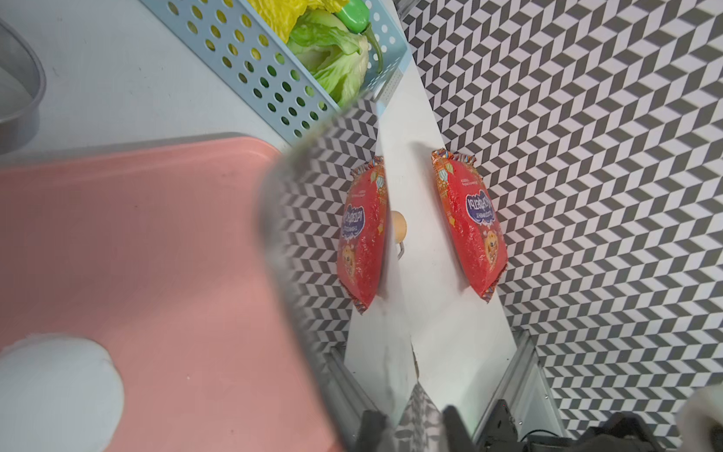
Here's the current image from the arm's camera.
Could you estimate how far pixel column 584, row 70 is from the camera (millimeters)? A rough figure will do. In camera coordinates, pixel column 584, row 70 has a depth of 475 millimetres.
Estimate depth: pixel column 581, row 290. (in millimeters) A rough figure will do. From the viewpoint of this photo, pixel column 581, row 290 is 533 millimetres away.
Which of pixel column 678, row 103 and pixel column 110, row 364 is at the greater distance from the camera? Between pixel column 678, row 103 and pixel column 110, row 364, the object deeper in the scene is pixel column 678, row 103.
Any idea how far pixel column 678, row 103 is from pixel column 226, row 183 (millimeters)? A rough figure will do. The 3D distance between pixel column 678, row 103 and pixel column 226, row 183 comes to 626 millimetres.
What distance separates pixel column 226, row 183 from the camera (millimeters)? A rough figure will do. The photo places pixel column 226, row 183 at a depth of 280 millimetres.
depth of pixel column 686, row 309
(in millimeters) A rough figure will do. Pixel column 686, row 309 is at a depth of 424 millimetres.
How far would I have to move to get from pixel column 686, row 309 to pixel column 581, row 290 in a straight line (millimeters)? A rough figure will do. The Euclidean distance from pixel column 686, row 309 to pixel column 581, row 290 measures 151 millimetres.
